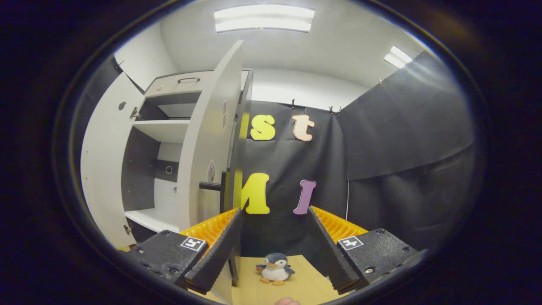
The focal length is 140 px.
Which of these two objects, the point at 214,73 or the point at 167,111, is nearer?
the point at 214,73

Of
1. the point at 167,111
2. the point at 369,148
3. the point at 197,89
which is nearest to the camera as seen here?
the point at 197,89

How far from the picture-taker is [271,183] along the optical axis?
889mm

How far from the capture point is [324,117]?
1070 mm

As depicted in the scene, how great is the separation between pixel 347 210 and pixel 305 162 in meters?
0.54

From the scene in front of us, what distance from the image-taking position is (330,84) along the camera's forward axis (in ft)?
4.36

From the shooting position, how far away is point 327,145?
3.272 feet

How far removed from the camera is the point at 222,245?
8.0cm

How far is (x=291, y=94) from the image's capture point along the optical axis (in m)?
1.18

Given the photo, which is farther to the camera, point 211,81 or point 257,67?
point 257,67

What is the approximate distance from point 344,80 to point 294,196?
180.3 centimetres

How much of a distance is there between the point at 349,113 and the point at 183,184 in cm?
115.9

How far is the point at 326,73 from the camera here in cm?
139.3

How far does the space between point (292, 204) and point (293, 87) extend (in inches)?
48.95

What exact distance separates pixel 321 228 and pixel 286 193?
832mm

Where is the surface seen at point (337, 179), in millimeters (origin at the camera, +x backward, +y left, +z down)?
(-911, -489, 202)

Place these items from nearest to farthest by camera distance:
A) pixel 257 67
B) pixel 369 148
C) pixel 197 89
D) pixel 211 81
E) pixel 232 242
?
pixel 232 242 < pixel 211 81 < pixel 197 89 < pixel 369 148 < pixel 257 67

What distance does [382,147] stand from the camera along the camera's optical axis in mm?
615

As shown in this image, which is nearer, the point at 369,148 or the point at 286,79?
the point at 369,148

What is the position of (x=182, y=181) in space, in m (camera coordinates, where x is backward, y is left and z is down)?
(-0.115, 0.091, 0.030)

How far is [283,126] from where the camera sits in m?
1.04

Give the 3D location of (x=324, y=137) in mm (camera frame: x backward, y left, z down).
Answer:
(-1004, -412, -167)

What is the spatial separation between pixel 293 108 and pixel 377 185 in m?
0.94
